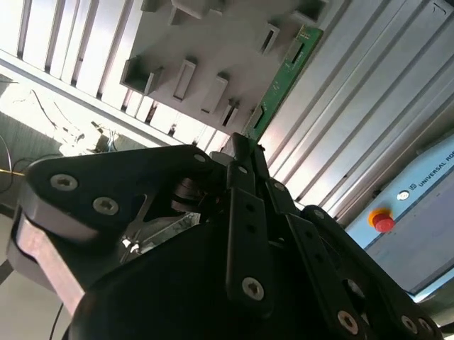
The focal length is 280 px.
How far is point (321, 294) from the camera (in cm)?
7.2
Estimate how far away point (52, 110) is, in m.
1.320
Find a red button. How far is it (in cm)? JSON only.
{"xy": [384, 223], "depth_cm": 41.8}
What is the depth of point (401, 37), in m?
0.351
